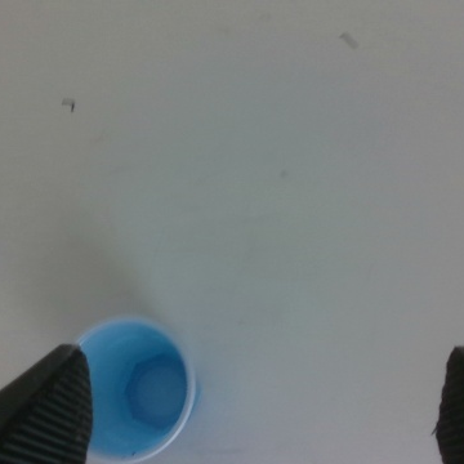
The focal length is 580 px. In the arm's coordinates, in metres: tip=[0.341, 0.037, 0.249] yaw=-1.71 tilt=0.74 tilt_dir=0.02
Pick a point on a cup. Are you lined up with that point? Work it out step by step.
Cup: pixel (145, 384)
Where the gripper would land if lowered vertically: (304, 442)
Gap right in the picture ≈ -0.096 m
Gap up in the picture ≈ 0.033 m
Picture right, in the arm's axes = (cos(yaw), sin(yaw)) = (cos(-1.71), sin(-1.71)) = (-0.139, -0.990)
Picture up, in the arm's axes = (-sin(yaw), cos(yaw)) = (0.990, -0.139)
Move = gap right * picture right + gap up * picture up = -0.096 * (-0.139, -0.990) + 0.033 * (0.990, -0.139) = (0.046, 0.090) m
Goal = tip + move = (0.341, 0.037) + (0.046, 0.090) = (0.387, 0.127) m
Length of the move = sqrt(0.046^2 + 0.090^2) = 0.101 m
Lined up (within 0.02 m)? 0.101 >= 0.02, so no
